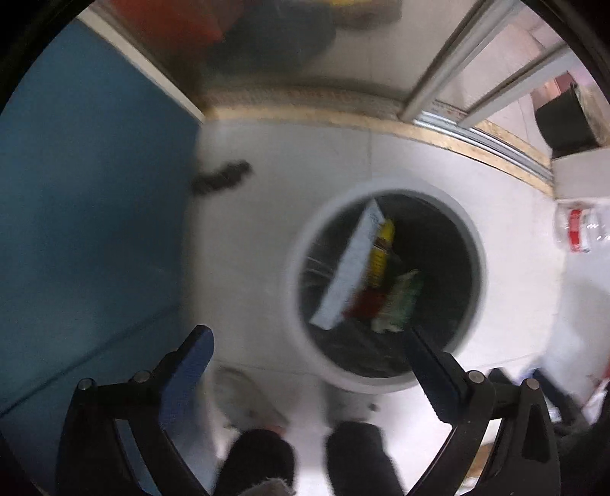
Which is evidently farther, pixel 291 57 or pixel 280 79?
pixel 280 79

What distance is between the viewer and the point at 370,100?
424 millimetres

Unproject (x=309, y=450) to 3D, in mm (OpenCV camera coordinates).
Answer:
(9, 629, 569)

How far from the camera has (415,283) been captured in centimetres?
35.3

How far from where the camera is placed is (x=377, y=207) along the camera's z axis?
271mm

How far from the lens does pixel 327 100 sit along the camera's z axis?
1.465 ft

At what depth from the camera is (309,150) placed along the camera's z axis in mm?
492

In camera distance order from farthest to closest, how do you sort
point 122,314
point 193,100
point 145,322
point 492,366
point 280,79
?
point 492,366 > point 193,100 > point 280,79 > point 145,322 > point 122,314

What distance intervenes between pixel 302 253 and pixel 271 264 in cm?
27.9

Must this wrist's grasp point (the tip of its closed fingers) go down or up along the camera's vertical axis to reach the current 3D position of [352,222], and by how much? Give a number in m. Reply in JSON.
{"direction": "up", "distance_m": 0.077}

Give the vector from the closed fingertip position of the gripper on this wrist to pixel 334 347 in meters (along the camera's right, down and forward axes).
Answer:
(0.036, 0.081, 0.154)

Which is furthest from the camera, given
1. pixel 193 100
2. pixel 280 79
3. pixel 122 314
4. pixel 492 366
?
pixel 492 366

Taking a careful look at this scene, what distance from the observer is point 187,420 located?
0.385 metres

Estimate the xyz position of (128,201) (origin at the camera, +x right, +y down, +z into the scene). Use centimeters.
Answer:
(-22.5, -7.1, 22.5)

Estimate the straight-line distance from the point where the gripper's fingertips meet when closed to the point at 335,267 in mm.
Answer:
167

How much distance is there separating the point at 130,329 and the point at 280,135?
19.35 inches

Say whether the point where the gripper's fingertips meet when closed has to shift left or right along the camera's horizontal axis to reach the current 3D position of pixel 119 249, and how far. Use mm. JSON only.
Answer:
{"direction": "left", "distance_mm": 231}

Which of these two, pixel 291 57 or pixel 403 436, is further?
pixel 403 436

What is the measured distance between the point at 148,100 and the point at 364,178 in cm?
44.7

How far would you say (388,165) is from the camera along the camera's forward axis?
48.8 cm

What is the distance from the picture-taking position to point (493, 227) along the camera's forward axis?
0.487 metres

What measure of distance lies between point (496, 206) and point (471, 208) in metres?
0.105

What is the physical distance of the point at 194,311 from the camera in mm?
536

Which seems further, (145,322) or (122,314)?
(145,322)

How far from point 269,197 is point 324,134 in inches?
7.73

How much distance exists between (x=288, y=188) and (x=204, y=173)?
8.54 inches

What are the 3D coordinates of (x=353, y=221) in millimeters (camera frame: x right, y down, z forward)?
(57, -43, 275)
